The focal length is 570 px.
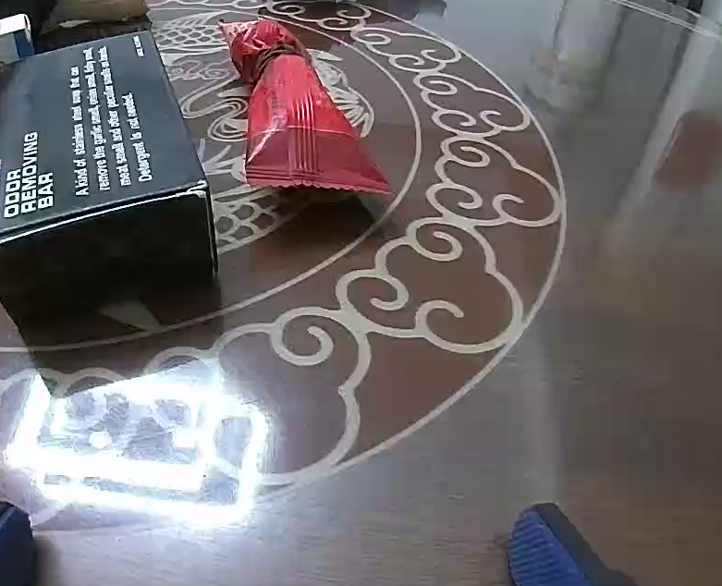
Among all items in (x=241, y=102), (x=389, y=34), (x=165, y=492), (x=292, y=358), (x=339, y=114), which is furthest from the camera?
(x=389, y=34)

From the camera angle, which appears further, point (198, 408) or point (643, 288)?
point (643, 288)

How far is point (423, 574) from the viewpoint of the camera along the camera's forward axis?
4.35 inches

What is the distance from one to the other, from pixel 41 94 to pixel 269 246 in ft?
0.284

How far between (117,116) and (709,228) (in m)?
0.226

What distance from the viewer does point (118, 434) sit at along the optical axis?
121mm

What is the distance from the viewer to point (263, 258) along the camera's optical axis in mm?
163

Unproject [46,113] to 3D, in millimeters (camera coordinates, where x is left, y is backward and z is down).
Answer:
(88, -141, -55)

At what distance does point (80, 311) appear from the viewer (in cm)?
14.1

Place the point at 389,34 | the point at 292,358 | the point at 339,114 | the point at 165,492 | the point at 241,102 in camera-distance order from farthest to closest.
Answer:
the point at 389,34 > the point at 241,102 > the point at 339,114 > the point at 292,358 > the point at 165,492

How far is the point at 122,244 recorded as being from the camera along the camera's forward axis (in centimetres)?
12.8

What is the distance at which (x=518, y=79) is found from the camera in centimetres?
26.4

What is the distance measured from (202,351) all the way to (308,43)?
184 millimetres

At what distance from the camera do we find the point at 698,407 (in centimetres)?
14.9

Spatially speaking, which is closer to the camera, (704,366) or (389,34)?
(704,366)

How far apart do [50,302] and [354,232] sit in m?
0.091

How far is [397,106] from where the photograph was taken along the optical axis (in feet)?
0.748

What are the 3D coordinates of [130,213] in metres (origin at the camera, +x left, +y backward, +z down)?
(0.052, -0.121, -0.019)

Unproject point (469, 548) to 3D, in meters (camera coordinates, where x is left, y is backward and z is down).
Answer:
(-0.026, -0.115, 0.055)

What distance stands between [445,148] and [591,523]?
14.3cm

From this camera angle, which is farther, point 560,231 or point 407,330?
point 560,231

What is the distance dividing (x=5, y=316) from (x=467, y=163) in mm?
165

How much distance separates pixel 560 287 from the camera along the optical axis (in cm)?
17.2
